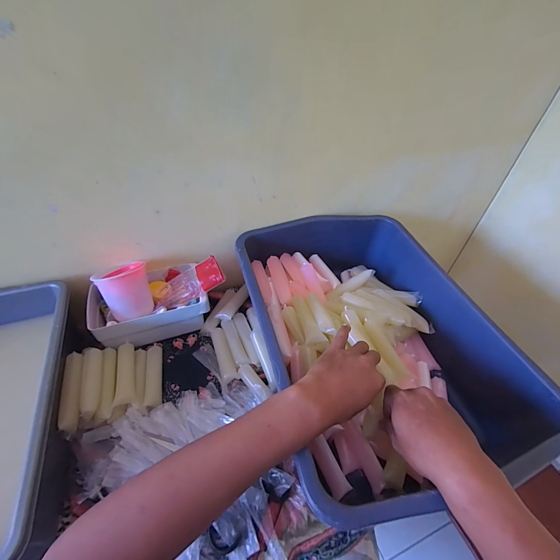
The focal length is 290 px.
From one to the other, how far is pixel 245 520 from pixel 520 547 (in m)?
0.286

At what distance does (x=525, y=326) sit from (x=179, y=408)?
3.243 feet

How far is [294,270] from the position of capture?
1.982 feet

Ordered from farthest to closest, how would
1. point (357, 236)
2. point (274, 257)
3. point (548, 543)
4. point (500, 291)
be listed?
point (500, 291), point (357, 236), point (274, 257), point (548, 543)

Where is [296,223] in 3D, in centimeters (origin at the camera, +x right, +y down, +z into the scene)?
(3.4, -11.8, 61.0)

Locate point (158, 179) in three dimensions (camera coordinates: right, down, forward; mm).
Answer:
(-195, -161, 468)

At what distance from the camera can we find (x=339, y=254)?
0.666 m

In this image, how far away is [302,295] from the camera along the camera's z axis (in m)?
0.552

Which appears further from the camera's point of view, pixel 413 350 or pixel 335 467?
pixel 413 350

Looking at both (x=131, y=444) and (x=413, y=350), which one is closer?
(x=131, y=444)

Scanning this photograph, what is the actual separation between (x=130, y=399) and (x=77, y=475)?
108 millimetres

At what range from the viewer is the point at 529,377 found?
0.407m

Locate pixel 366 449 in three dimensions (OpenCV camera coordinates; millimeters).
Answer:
(124, 243, 419)

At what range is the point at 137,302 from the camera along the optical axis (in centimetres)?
50.2

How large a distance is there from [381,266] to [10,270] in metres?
0.786

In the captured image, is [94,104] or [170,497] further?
[94,104]

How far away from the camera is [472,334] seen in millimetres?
482

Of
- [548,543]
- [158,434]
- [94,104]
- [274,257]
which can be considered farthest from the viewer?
[274,257]

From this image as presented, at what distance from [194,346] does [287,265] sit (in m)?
0.244

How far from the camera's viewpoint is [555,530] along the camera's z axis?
623mm

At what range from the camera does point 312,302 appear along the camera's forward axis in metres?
0.517

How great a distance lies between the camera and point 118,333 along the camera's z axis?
50.3 centimetres

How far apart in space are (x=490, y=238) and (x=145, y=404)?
987 mm
